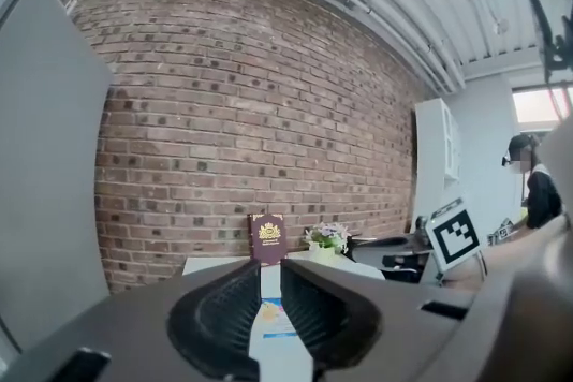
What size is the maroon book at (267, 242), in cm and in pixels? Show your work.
Physical span ~ 21.1 cm
Opposite edges: (264, 214), (271, 264)
Apparent span = sqrt((271 - 264)**2 + (264 - 214)**2) = 50 px
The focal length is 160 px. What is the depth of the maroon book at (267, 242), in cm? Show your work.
Depth = focal length * physical span / apparent span = 160 * 21.1 / 50 = 67.5 cm
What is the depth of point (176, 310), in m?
0.04
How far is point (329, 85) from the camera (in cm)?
83.8
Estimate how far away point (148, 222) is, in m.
0.57
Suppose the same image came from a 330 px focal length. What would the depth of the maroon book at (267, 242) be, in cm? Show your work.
Depth = focal length * physical span / apparent span = 330 * 21.1 / 50 = 139.3 cm
